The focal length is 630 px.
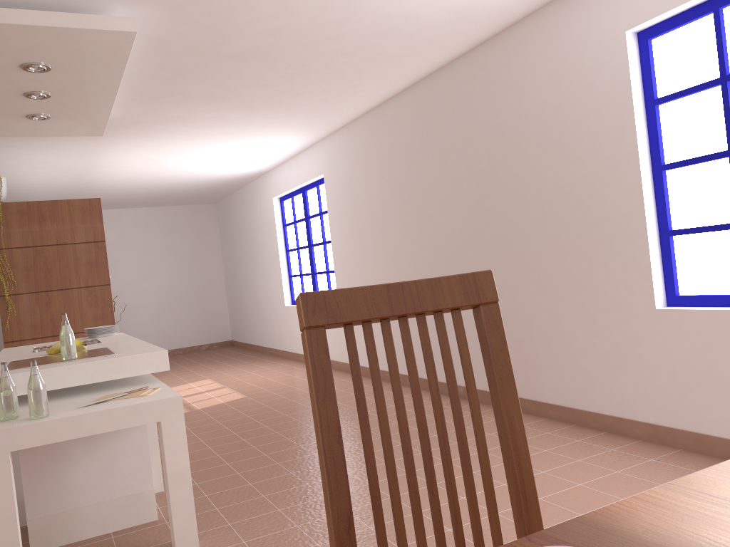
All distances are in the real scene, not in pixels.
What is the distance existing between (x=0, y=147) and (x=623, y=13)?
5059 millimetres

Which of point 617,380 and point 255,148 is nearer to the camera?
point 617,380

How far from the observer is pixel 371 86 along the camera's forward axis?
4955 mm

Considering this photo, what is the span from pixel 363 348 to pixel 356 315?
5433 millimetres

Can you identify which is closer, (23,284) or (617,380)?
(617,380)

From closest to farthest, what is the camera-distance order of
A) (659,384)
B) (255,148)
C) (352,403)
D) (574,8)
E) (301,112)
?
(659,384), (574,8), (352,403), (301,112), (255,148)

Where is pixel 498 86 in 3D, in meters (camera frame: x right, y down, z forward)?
(0.88, -1.23, 4.14)

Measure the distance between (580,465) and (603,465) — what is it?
0.35ft

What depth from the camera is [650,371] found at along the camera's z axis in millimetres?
3319

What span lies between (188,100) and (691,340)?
3749mm

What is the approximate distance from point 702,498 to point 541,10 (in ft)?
11.5

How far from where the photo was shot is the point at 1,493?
233 centimetres

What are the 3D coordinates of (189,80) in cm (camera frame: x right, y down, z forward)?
(-120, -132, 433)

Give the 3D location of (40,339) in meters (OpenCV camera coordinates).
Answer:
(-2.83, 0.58, 5.52)

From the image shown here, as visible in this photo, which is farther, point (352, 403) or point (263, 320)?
point (263, 320)

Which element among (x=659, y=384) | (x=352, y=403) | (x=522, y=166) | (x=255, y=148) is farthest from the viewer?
(x=255, y=148)

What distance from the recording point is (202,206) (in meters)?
10.9

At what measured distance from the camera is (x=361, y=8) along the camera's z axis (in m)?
3.44

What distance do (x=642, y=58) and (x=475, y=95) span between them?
1.30 metres

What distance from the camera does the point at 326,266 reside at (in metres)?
7.23

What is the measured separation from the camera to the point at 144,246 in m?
10.4

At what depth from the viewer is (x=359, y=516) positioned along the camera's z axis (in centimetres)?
279

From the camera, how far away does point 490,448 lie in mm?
3554
